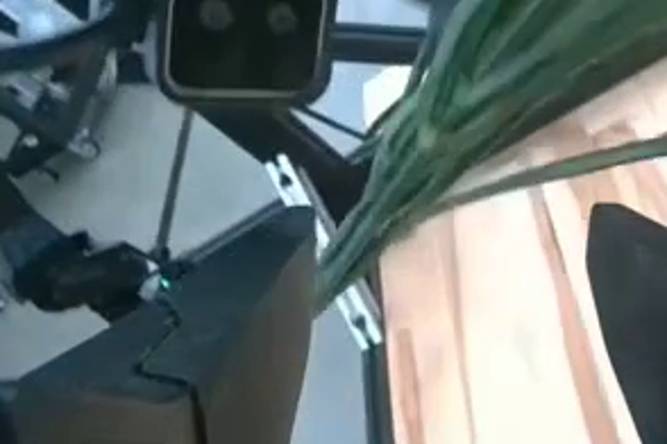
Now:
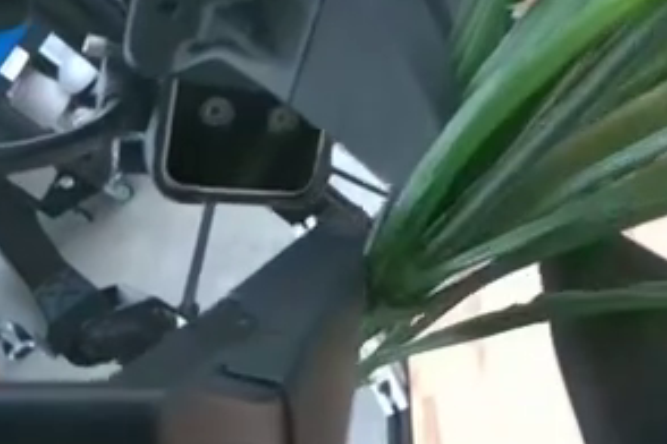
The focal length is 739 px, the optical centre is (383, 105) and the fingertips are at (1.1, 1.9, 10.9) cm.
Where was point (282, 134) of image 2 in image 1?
[281, 36]
